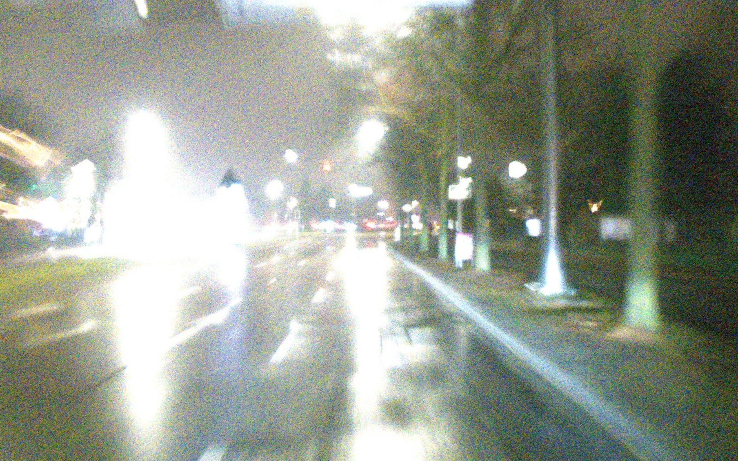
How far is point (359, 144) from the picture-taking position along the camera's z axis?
4053 cm

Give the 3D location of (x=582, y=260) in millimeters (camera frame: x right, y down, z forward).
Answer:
(8537, 1146, 26236)

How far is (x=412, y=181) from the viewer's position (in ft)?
157

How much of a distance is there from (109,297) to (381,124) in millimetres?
23429

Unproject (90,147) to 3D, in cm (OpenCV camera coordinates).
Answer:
(-2327, -662, 5533)

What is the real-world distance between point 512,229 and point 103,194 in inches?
1448

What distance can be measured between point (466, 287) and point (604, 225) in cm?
1521

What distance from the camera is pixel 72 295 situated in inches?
589

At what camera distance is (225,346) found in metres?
8.71

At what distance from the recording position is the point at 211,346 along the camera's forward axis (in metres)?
8.81

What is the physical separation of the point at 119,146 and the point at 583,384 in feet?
192

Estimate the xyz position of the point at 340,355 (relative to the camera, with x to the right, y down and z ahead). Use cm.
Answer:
(-35, 147, 813)

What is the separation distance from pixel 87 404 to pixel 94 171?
54.5m

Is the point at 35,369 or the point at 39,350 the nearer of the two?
the point at 35,369

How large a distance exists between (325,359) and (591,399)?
3370 millimetres

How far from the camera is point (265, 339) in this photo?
30.2ft

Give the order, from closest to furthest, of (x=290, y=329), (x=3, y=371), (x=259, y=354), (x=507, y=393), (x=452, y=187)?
1. (x=507, y=393)
2. (x=3, y=371)
3. (x=259, y=354)
4. (x=290, y=329)
5. (x=452, y=187)

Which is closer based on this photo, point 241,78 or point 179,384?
point 179,384

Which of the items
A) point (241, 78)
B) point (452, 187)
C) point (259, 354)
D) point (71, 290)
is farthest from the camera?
point (452, 187)

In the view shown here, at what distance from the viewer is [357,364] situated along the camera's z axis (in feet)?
25.0

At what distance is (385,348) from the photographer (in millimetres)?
8881

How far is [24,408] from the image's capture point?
18.6 feet

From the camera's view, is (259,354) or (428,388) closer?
(428,388)
